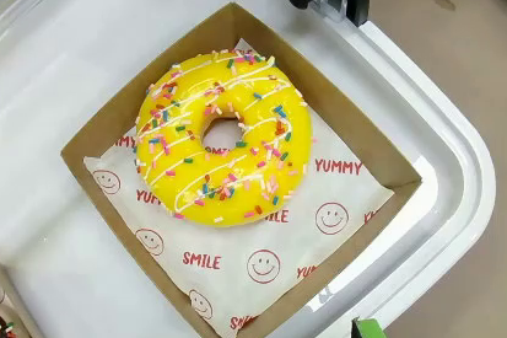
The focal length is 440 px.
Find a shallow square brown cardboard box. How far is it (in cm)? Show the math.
Position in the image: (232, 23)
Endpoints: (142, 71), (331, 278)
Size in pixels = sqrt((331 - 142)^2 + (278 - 71)^2) = 280 px
Physical size: about 14.6 cm
Distance from the camera = focal length * physical size / size in pixels = 440 * 14.6 / 280 = 22.9 cm
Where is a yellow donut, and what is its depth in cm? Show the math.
Position in the image: (232, 188)
Endpoints: (136, 138), (311, 138)
Size in pixels = 311 - 136 = 175 px
Physical size: about 8.8 cm
Distance from the camera = focal length * physical size / size in pixels = 440 * 8.8 / 175 = 22.1 cm
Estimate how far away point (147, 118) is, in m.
0.224
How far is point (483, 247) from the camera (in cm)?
22.2
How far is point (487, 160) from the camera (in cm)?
20.4
